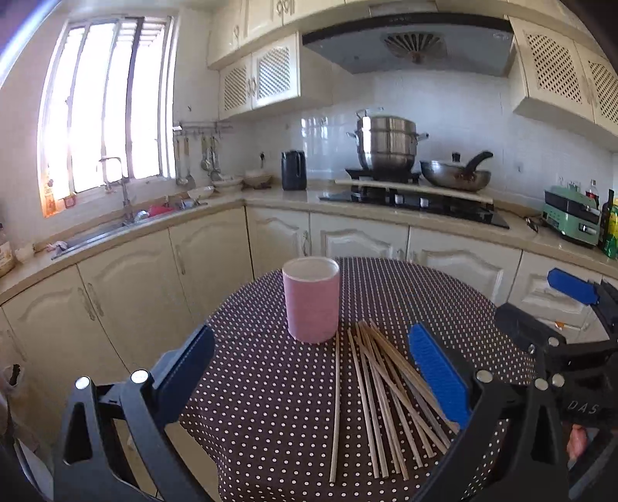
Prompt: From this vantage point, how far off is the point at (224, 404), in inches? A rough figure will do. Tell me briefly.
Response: The point at (224, 404) is at a depth of 9 inches.

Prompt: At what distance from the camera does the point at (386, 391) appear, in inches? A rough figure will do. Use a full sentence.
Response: From the viewpoint of this photo, the point at (386, 391) is 10 inches away.

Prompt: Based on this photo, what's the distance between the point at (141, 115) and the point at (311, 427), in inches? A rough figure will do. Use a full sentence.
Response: The point at (141, 115) and the point at (311, 427) are 69 inches apart.

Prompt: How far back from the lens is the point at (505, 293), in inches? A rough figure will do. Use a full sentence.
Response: The camera sees the point at (505, 293) at a depth of 23 inches.

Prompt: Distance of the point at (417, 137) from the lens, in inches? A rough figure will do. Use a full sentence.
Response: The camera sees the point at (417, 137) at a depth of 34 inches.

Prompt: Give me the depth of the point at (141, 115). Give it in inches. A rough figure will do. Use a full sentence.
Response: The image puts the point at (141, 115) at a depth of 41 inches.

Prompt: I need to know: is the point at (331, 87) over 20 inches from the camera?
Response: Yep

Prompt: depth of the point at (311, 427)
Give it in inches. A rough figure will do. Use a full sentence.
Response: Seen from the camera, the point at (311, 427) lies at a depth of 8 inches.

